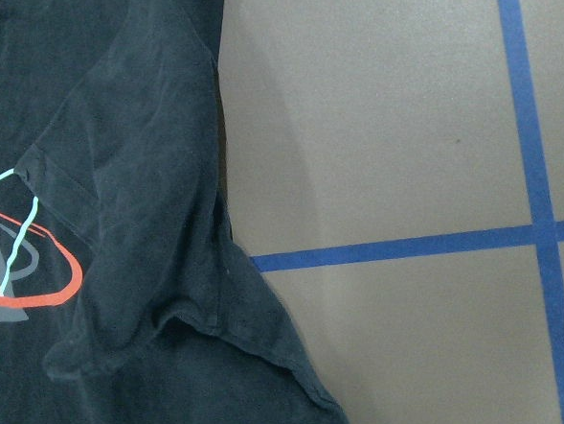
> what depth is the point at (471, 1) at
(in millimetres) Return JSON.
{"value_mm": 229}
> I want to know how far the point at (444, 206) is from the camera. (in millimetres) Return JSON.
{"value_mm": 231}
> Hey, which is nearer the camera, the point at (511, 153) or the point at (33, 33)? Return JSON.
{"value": "point at (511, 153)"}
